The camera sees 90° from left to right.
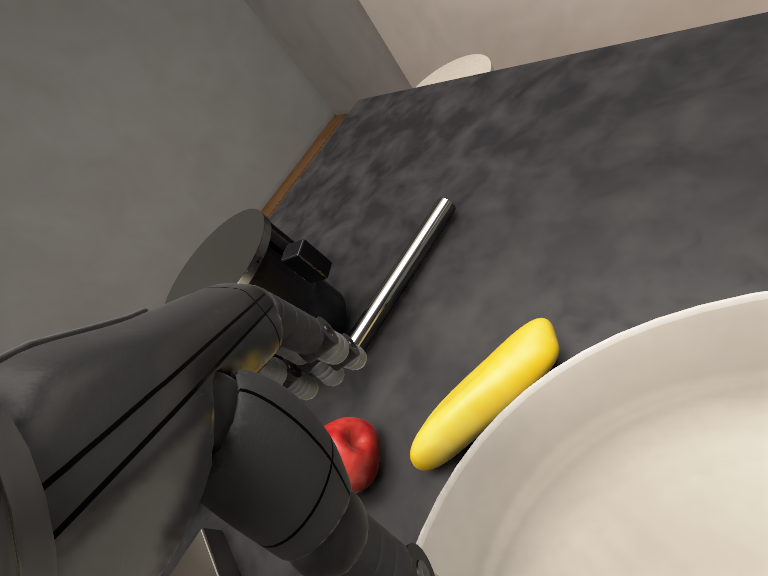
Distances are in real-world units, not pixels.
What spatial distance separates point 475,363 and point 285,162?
3.498 m

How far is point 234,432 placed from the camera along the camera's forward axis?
6.8 centimetres

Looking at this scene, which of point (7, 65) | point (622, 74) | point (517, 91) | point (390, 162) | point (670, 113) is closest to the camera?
point (670, 113)

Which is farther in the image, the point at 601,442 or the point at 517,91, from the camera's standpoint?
the point at 517,91

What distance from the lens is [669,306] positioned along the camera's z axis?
24.4cm

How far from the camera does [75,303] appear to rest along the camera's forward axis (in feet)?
9.008

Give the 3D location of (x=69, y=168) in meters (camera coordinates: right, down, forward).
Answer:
(-2.097, -0.797, 2.548)

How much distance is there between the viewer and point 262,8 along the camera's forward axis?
2854 mm

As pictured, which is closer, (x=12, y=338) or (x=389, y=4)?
(x=389, y=4)

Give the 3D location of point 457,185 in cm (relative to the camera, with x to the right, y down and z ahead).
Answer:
(8.3, -11.6, 43.4)

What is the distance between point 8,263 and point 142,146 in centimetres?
114.1

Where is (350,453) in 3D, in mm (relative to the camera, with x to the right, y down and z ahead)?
(-24, 120, 276)

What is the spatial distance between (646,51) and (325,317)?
0.409 m

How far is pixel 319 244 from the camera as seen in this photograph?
1.787 ft

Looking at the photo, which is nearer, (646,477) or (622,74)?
(646,477)

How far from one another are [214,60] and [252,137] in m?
0.588

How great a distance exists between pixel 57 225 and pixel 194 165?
991mm

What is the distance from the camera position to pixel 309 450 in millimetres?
75

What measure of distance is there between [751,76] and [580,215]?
16.0cm

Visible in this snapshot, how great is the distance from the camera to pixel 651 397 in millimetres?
185

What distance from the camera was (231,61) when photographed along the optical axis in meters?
2.986

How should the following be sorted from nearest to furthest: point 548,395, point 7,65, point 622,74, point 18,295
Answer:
point 548,395
point 622,74
point 7,65
point 18,295

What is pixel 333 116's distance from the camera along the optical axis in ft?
11.890
